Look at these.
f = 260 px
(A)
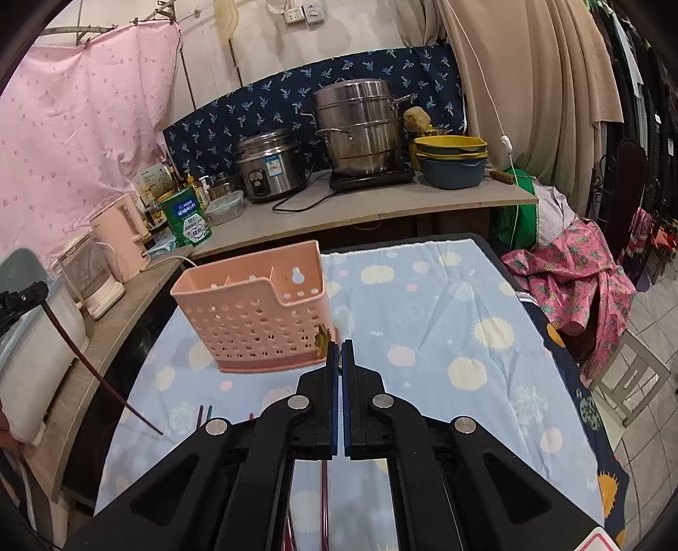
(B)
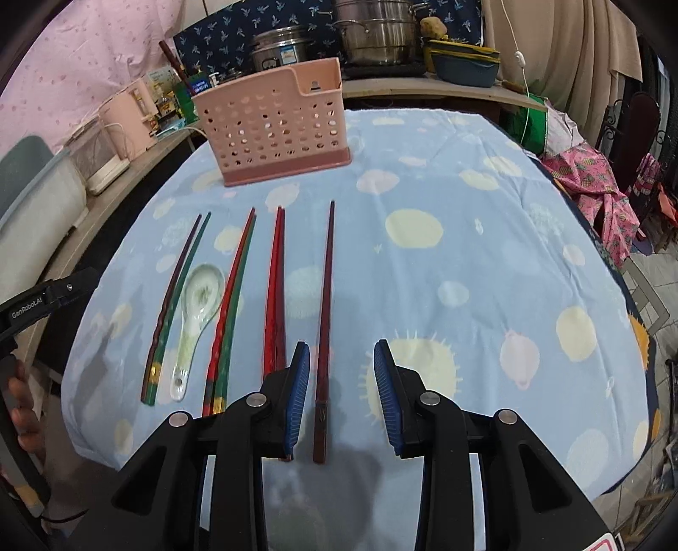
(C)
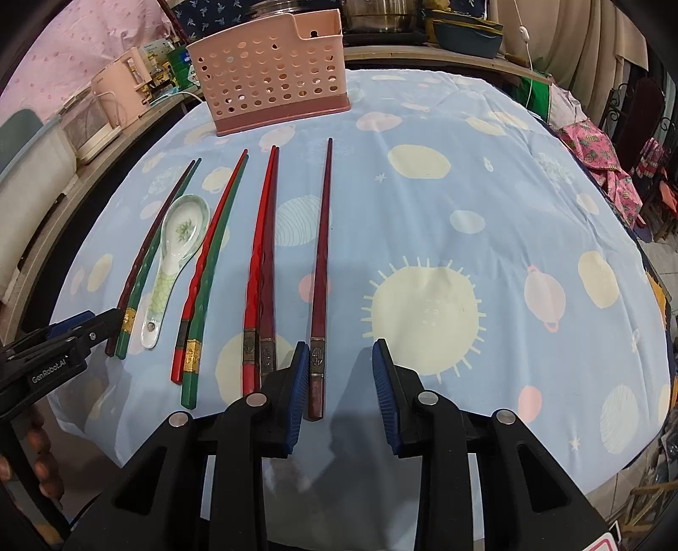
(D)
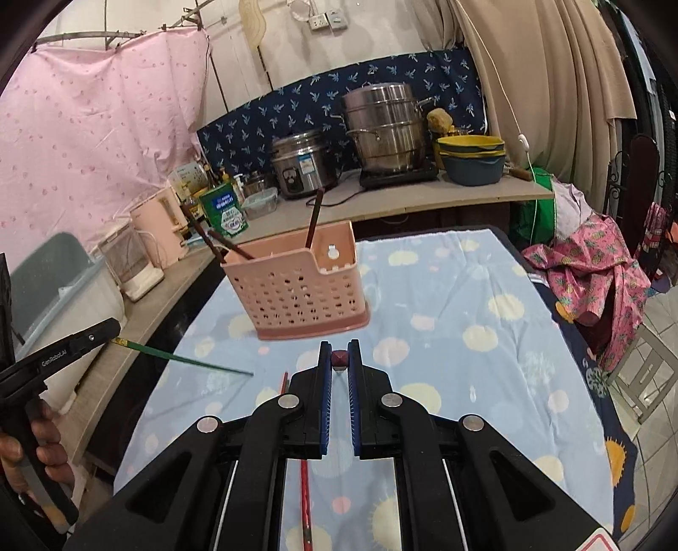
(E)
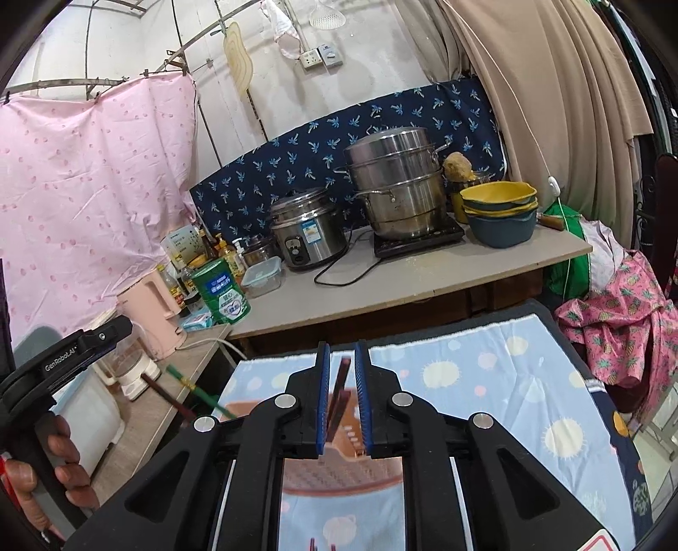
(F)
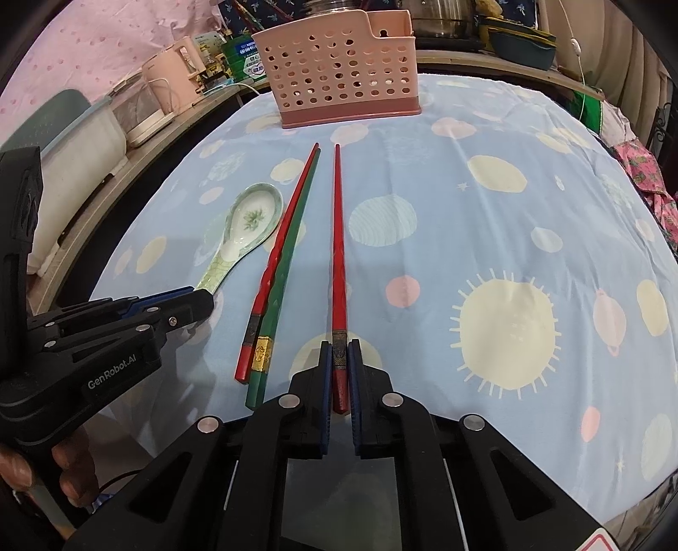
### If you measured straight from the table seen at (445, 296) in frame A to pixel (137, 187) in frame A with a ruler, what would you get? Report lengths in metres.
~1.294m

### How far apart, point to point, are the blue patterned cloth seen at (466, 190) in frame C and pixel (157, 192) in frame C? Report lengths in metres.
~0.319m

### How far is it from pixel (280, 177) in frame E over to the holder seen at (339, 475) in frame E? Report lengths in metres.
~1.096m

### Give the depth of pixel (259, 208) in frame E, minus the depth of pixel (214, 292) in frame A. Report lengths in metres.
0.895m

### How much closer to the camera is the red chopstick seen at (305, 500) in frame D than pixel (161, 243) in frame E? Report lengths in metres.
0.785m

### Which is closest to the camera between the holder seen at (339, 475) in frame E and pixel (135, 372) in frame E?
the holder seen at (339, 475) in frame E

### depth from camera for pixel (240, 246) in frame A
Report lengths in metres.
~0.696m

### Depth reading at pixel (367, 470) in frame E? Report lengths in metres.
~0.227m

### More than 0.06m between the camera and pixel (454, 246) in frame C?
yep

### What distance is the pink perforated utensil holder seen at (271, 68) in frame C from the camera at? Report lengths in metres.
~0.217m

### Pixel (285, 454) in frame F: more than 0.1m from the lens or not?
nope

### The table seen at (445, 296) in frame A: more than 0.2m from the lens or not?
yep

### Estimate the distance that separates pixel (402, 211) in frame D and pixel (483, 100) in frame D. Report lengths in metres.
~0.748m

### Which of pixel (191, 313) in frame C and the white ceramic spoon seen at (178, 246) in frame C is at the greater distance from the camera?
the white ceramic spoon seen at (178, 246) in frame C

